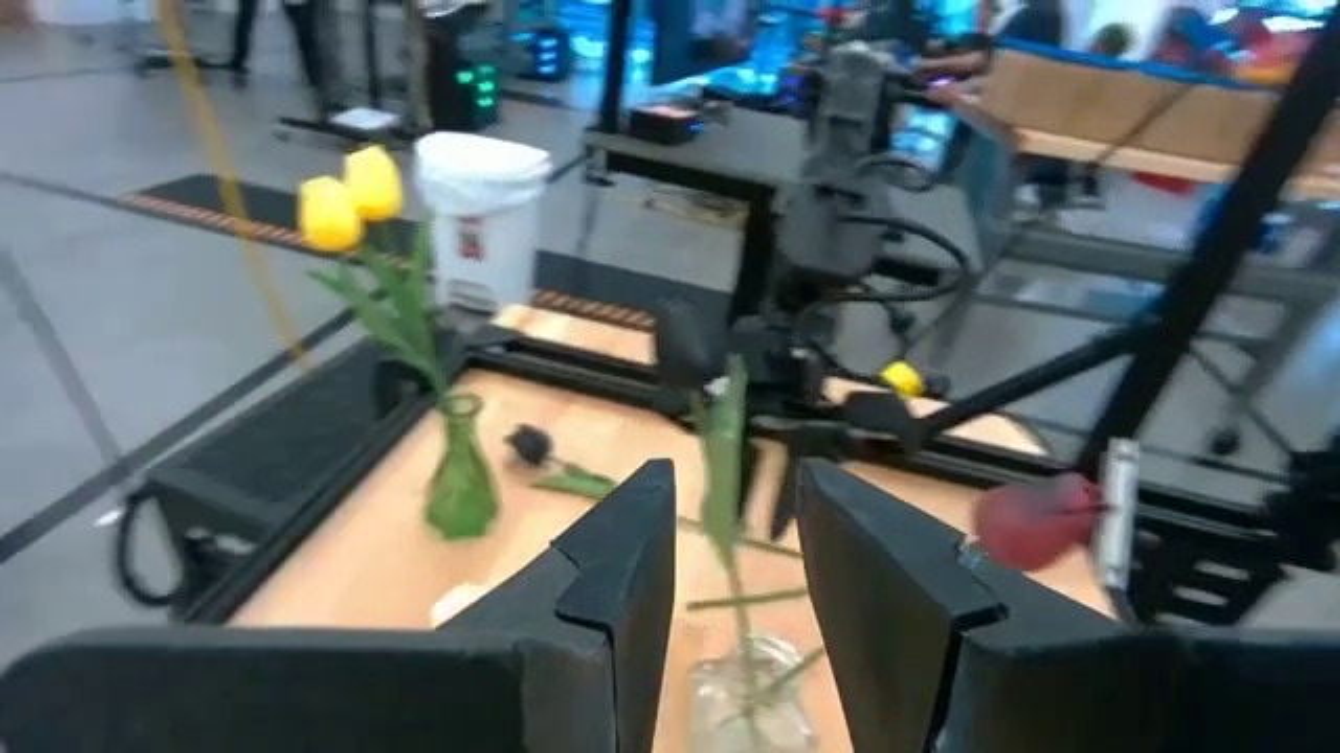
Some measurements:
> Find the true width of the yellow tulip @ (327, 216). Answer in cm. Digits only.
3.7
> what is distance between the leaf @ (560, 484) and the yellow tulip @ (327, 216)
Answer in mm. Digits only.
339
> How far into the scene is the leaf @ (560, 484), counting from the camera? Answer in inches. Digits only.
26.7
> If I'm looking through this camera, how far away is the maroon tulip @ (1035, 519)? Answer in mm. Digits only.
245
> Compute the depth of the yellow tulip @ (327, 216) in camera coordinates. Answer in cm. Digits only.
43.2
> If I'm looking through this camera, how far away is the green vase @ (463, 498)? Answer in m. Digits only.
0.593
